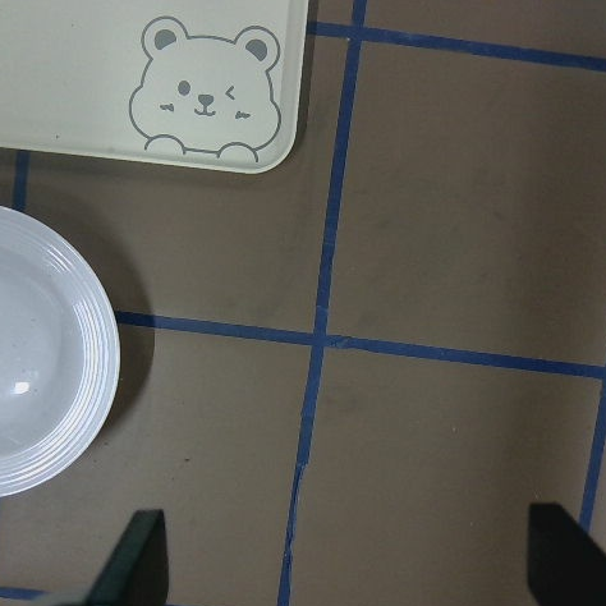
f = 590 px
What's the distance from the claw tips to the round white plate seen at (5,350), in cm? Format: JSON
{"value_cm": 39.1}
